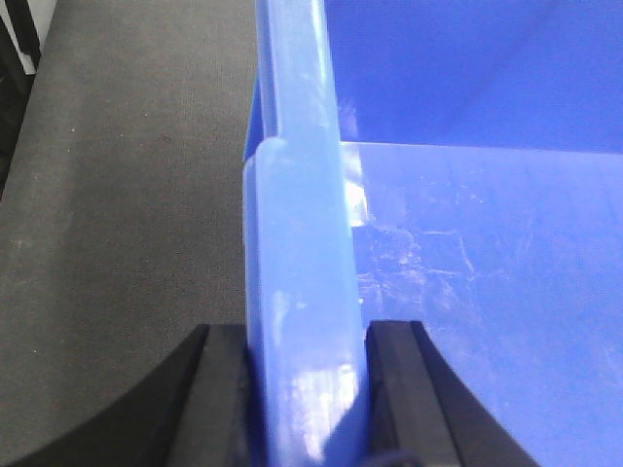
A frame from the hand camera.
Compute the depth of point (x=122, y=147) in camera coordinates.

Depth: 54.0 centimetres.

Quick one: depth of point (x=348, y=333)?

Point (x=348, y=333) sits about 8.9 centimetres away.

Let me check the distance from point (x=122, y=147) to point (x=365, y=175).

roughly 32.5 centimetres

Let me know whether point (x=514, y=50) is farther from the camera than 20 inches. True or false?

False

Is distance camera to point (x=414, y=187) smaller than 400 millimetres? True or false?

True

